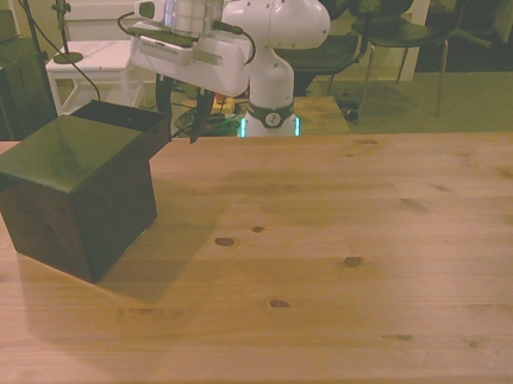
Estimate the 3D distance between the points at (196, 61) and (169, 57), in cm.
5.0
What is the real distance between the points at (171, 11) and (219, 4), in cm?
6.6
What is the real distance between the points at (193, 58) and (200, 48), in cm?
2.1
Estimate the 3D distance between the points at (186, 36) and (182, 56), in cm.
3.5
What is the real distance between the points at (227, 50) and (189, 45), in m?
0.07
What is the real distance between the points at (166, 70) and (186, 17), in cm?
10.2
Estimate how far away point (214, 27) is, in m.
0.65
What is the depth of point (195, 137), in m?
0.73
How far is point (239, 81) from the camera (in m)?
0.65
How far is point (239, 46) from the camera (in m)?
0.64
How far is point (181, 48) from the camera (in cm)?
68.2
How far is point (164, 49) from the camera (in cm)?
69.7
